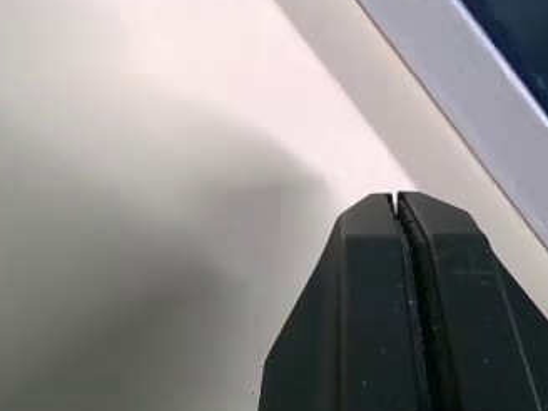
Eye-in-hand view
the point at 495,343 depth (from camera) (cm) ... 6
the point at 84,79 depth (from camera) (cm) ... 11
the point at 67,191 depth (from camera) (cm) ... 10
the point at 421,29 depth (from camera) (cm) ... 13
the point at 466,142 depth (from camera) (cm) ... 14
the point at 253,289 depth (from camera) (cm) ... 10
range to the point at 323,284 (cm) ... 7
